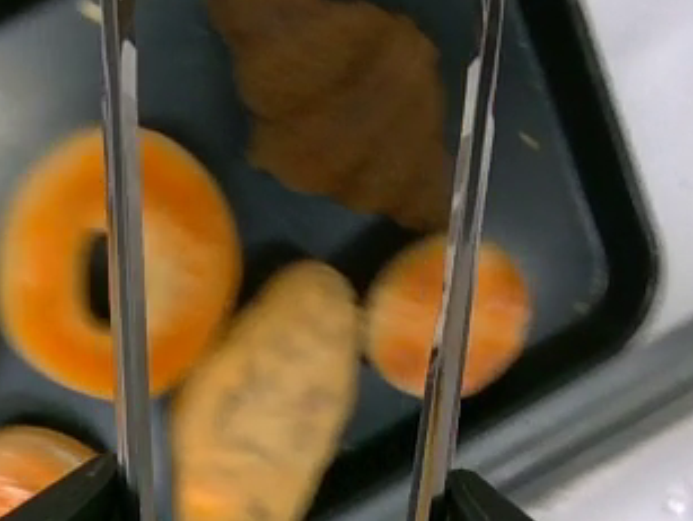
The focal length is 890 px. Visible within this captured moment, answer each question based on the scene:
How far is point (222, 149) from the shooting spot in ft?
1.121

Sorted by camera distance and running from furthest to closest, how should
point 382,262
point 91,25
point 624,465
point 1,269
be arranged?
point 624,465, point 382,262, point 91,25, point 1,269

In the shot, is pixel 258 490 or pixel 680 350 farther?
pixel 680 350

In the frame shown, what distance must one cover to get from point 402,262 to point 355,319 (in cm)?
2.9

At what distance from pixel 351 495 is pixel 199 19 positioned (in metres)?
0.196

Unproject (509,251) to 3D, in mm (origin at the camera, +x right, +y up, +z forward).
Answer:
(69, 3, 387)

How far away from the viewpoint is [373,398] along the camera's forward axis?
0.376 meters

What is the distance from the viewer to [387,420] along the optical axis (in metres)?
0.381

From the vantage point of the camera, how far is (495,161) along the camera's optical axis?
0.377 meters

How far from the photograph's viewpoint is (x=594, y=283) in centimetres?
40.2

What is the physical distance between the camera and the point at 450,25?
0.362 meters

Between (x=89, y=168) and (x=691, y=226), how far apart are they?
0.268 meters

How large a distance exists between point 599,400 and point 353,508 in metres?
0.132

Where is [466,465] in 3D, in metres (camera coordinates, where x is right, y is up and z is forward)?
(0.054, -0.093, 0.395)

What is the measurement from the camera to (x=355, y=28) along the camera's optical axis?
0.307 metres

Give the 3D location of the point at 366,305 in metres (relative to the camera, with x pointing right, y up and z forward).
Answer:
(0.008, -0.019, 0.367)

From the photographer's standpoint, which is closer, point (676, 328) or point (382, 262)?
point (382, 262)

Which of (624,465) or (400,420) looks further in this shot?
(624,465)

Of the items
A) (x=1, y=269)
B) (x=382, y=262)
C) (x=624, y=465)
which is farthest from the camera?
(x=624, y=465)

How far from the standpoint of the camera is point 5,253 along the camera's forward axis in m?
0.298

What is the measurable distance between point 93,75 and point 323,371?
135 millimetres

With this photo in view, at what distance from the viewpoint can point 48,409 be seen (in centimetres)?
33.8

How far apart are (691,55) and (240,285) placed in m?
0.217
